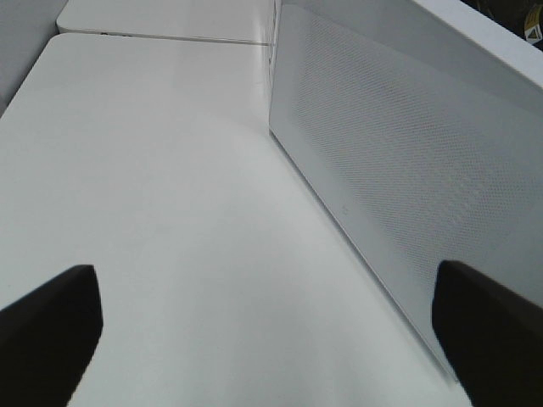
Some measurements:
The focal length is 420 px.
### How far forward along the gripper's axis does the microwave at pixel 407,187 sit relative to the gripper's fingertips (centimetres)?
19.6 cm along the approach axis.

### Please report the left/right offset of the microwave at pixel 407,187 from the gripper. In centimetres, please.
It comes to 10.8 cm right.

